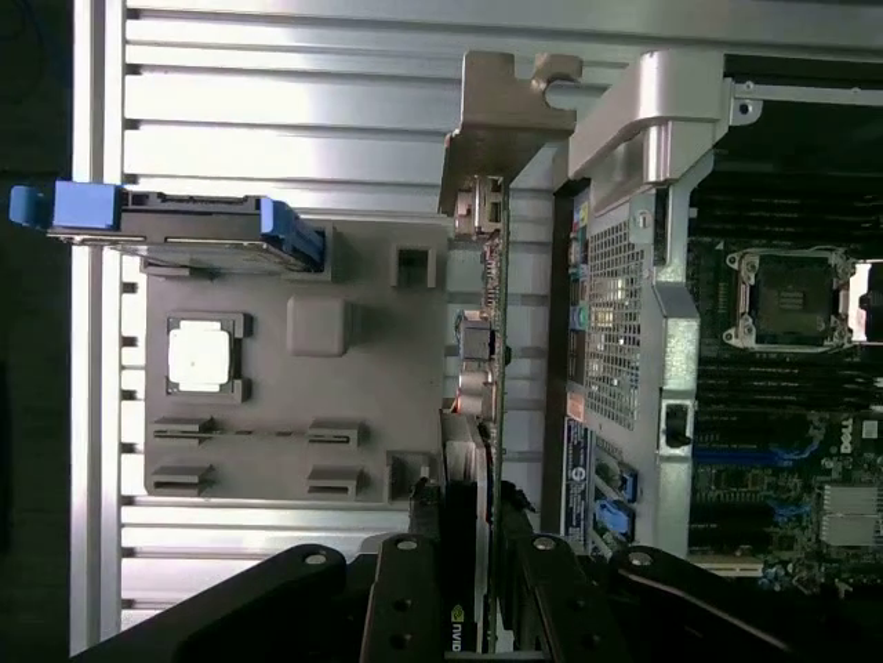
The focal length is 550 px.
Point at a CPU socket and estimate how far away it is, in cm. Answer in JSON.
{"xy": [792, 300], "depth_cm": 39.7}
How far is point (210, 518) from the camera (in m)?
0.409
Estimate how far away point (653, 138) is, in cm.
24.9
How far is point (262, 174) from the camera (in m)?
0.403
